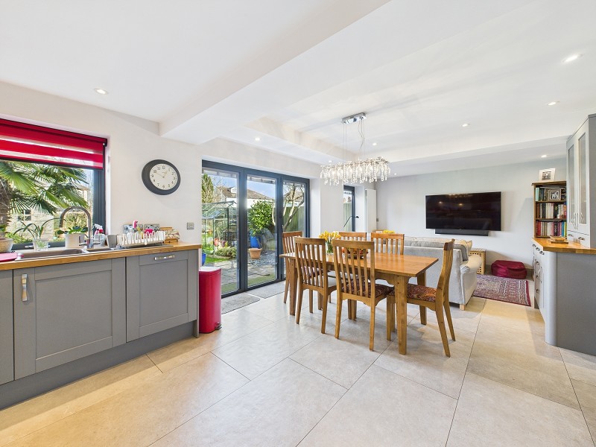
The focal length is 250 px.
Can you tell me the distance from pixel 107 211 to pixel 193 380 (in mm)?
1917

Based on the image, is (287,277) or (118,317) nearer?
(118,317)

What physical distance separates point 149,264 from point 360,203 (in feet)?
18.4

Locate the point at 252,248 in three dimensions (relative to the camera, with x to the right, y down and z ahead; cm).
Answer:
(-79, 43, 426)

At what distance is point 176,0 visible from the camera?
1346mm

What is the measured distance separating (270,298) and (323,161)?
2.69 m

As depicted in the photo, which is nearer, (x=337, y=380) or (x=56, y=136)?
(x=337, y=380)

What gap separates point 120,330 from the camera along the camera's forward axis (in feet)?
6.86

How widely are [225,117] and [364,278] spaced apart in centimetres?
204

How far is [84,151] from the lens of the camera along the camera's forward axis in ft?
8.31

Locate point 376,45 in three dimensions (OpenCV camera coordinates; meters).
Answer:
(0.47, -1.06, 1.48)

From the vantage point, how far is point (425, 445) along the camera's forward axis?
135cm

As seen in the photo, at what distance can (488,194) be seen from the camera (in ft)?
18.5

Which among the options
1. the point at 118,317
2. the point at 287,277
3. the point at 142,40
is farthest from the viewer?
the point at 287,277

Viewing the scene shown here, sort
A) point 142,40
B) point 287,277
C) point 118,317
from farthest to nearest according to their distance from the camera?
point 287,277
point 118,317
point 142,40

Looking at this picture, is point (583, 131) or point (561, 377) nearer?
point (561, 377)

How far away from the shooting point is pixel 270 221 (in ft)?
14.8

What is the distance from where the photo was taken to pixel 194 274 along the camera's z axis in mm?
2566

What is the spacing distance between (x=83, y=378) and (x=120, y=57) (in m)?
2.46

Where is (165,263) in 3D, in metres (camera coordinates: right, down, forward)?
(-1.26, 0.38, 2.36)

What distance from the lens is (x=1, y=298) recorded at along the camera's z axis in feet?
5.24

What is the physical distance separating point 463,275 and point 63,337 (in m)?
4.09

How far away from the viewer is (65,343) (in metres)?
1.83
